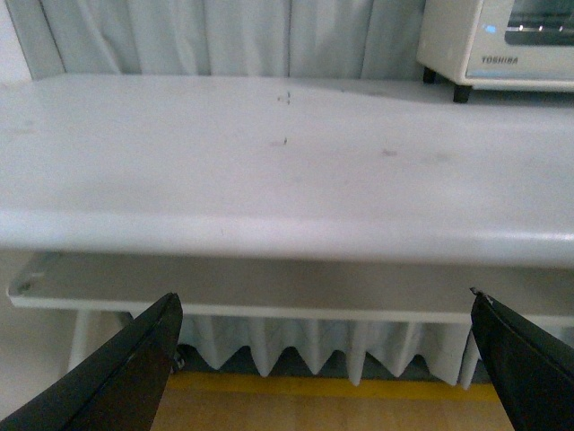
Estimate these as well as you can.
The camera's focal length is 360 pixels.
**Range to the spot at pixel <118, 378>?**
Roughly 3 in from the viewpoint.

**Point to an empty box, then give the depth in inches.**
There isn't an empty box in this view.

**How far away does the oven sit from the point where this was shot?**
The camera is 18 in from the oven.

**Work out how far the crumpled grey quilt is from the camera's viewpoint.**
No crumpled grey quilt in view, so I can't say.

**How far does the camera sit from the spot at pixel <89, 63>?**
It's roughly 23 in from the lens.

